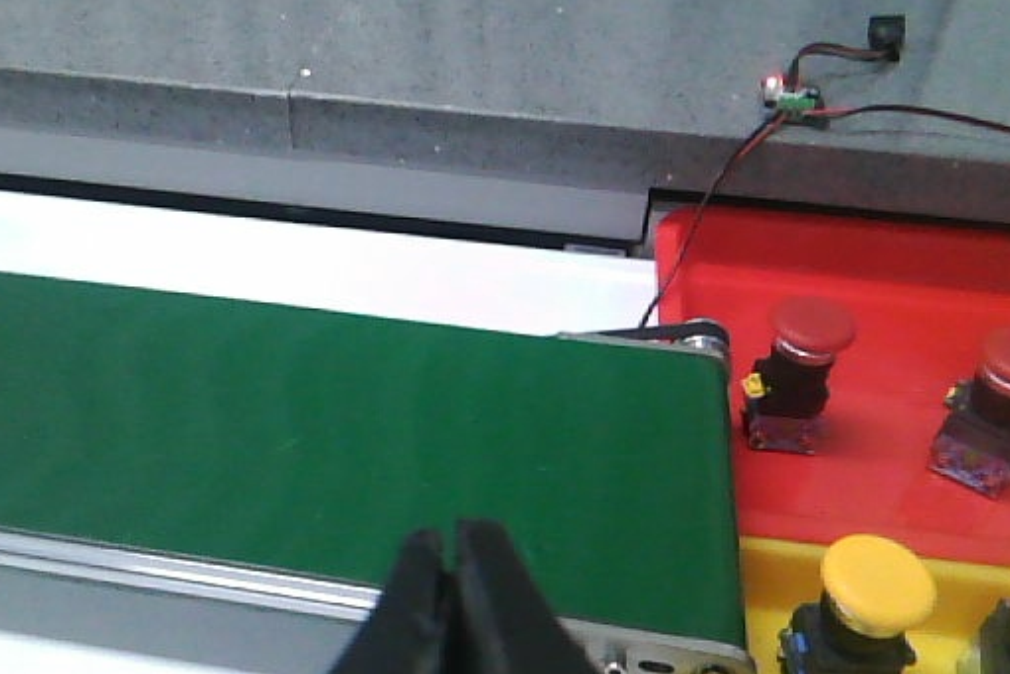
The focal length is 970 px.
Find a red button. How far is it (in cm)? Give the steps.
Position in the image: (813, 325)
Endpoints: (773, 325), (854, 325)
Size in pixels = 854 - 773 = 81 px
Real size ≈ 3.6 cm
Depth = focal length · real size / size in pixels = 970 · 3.6 / 81 = 43.1 cm
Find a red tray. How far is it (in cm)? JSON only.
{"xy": [927, 289], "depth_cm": 58.7}
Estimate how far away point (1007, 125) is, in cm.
54.6
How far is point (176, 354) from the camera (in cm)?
43.3
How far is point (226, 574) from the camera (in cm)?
35.1
